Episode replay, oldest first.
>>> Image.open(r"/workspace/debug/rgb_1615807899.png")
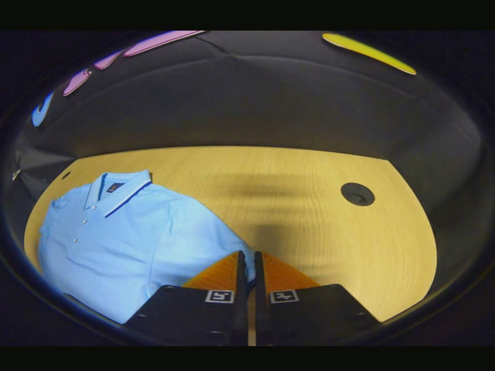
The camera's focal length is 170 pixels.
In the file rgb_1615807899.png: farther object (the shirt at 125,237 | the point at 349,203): The point at 349,203
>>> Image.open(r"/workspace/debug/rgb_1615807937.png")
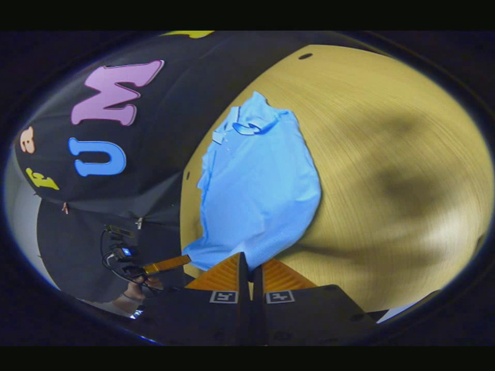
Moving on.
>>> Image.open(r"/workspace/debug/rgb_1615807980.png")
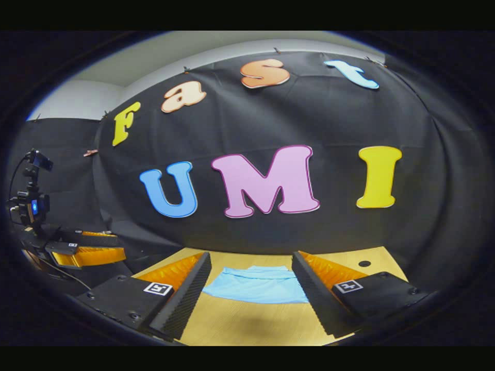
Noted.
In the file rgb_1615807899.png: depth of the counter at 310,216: 200 mm
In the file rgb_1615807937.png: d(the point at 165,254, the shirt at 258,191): 1016 mm
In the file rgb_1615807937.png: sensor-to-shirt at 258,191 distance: 286 mm
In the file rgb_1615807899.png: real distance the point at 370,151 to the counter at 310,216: 275 mm
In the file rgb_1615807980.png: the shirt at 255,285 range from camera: 541 mm
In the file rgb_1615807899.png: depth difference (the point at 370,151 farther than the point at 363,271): 175 mm
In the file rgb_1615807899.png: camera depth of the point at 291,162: 299 mm
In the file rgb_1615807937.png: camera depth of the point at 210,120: 652 mm
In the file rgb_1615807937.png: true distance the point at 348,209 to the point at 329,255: 64 mm
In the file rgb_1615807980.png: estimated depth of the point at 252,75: 481 mm
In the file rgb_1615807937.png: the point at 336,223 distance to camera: 161 mm
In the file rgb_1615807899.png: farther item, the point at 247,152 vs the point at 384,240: The point at 247,152
